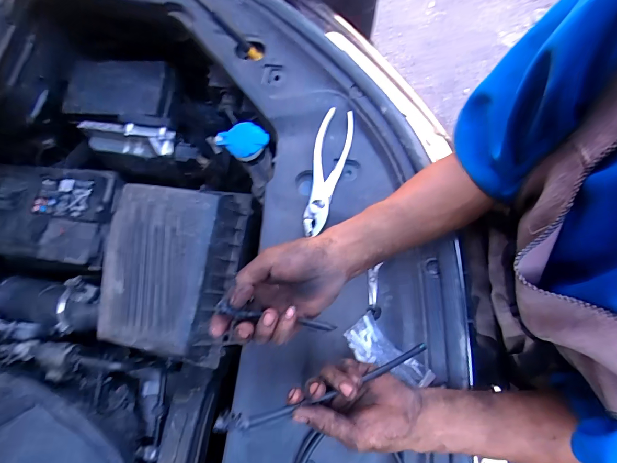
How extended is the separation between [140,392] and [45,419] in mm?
190

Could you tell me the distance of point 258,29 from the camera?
56.1cm

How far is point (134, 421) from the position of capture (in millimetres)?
623

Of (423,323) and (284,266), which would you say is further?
(423,323)

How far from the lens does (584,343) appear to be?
261mm

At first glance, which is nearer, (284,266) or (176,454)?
(284,266)

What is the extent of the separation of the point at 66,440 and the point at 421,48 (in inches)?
70.54

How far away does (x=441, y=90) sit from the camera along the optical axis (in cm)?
152.7

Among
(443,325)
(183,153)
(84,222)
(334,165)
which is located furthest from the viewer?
(183,153)

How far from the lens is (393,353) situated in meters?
0.429

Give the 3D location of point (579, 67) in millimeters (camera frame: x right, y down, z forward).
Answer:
(182, -110, 234)

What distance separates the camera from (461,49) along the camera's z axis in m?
1.535

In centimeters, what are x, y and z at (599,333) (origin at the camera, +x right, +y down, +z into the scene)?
(20.9, 7.3, 25.0)

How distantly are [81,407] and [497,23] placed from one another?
1.955 metres

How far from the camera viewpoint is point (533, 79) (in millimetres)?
263

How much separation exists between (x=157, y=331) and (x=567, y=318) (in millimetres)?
506

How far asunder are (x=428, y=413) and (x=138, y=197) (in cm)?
50.8

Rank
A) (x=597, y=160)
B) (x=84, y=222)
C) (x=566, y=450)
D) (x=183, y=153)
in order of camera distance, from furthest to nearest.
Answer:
1. (x=183, y=153)
2. (x=84, y=222)
3. (x=566, y=450)
4. (x=597, y=160)

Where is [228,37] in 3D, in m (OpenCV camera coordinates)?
(-0.127, -0.307, 0.553)

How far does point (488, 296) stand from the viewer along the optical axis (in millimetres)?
446

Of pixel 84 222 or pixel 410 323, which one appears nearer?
pixel 410 323

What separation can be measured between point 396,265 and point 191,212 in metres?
0.327

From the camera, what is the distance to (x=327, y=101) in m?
0.525
